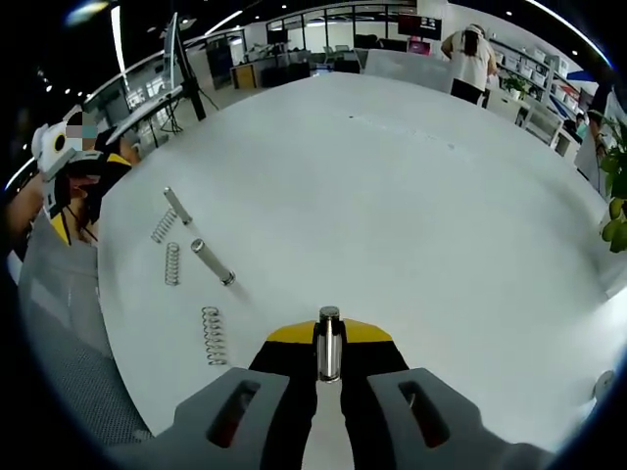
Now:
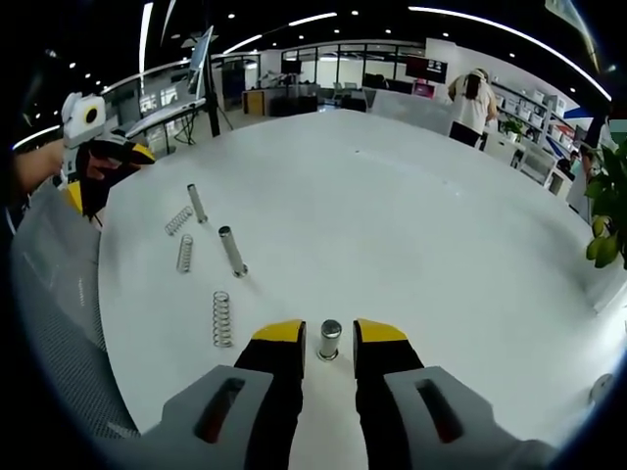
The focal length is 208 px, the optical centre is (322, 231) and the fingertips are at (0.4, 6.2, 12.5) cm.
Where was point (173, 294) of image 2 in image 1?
[166, 310]
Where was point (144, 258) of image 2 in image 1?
[136, 273]
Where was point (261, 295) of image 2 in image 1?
[249, 302]
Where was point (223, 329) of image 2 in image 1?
[216, 345]
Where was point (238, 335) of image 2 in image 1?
[231, 351]
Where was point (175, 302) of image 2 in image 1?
[169, 318]
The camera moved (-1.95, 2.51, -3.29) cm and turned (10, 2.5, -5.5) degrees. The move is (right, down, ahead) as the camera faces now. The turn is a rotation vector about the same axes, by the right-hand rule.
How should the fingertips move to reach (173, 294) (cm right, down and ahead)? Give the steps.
In image 1: (166, 310)
Lens distortion: too large to triangulate
Depth by eye ≈ 17.1 cm
Right of the camera ≈ -15.6 cm
Down from the camera ≈ 6.6 cm
From the fingertips = (right, down, depth) - fingertips = (-15.6, 6.6, 17.1) - (0.4, 6.2, 12.5) = (-16.0, 0.4, 4.6) cm
Between the fingers? no
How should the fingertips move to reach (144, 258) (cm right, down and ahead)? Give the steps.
In image 1: (136, 273)
Lens distortion: too large to triangulate
Depth by eye ≈ 20.1 cm
Right of the camera ≈ -23.8 cm
Down from the camera ≈ 3.7 cm
From the fingertips = (right, down, depth) - fingertips = (-23.8, 3.7, 20.1) - (0.4, 6.2, 12.5) = (-24.2, -2.5, 7.6) cm
Between the fingers? no
